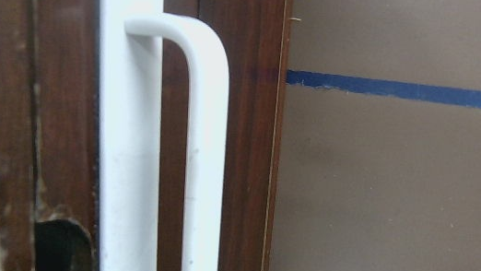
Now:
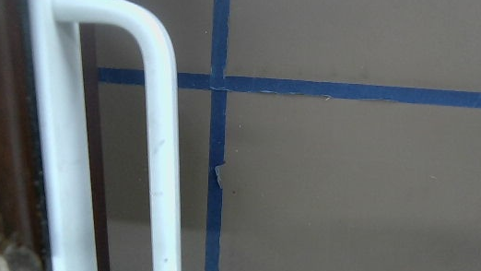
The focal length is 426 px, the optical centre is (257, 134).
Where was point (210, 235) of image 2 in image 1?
out of view
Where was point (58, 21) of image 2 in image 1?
moved
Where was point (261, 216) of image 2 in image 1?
out of view
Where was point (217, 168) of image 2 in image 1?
out of view
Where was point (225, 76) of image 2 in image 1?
out of view
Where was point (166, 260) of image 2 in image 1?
moved
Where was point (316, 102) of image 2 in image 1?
out of view
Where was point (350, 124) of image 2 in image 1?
out of view
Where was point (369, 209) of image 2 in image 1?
out of view
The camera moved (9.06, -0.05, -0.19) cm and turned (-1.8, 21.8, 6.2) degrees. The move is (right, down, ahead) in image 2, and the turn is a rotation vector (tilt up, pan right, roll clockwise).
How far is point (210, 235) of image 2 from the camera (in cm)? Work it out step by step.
Same point in image 1: out of view, so can't triangulate
Depth ≈ 29.3 cm
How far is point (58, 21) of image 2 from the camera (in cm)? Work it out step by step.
Same point in image 1: it moved, so can't triangulate
Depth ≈ 12.8 cm
